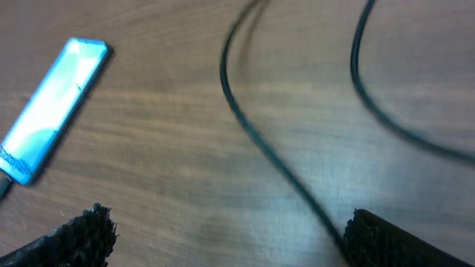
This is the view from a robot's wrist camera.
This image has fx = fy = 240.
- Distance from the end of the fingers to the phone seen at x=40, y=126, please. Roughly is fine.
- 0.25 metres
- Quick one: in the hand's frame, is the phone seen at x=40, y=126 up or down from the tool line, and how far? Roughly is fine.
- down by 0.02 metres
